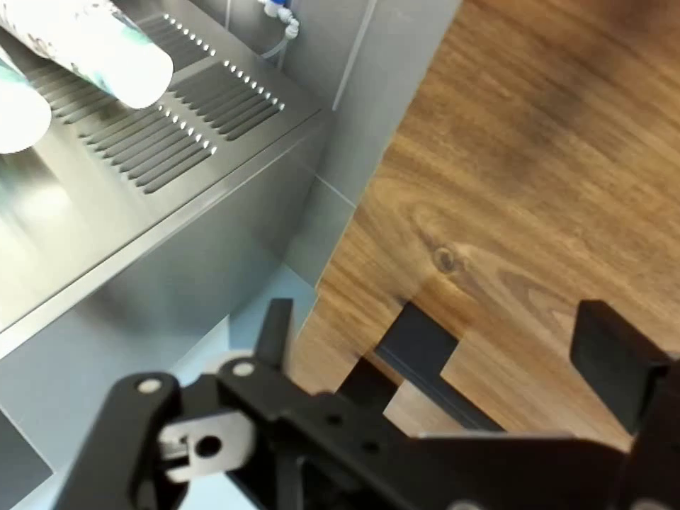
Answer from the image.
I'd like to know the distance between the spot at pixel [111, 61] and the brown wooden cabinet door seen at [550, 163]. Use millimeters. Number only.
419
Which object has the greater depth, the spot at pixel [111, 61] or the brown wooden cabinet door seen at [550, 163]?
spot at pixel [111, 61]
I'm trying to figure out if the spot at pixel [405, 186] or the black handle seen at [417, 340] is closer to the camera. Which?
spot at pixel [405, 186]
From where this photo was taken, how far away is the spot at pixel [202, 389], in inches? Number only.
4.5
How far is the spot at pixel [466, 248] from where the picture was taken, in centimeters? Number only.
25.4
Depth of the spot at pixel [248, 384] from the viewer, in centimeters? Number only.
10.8
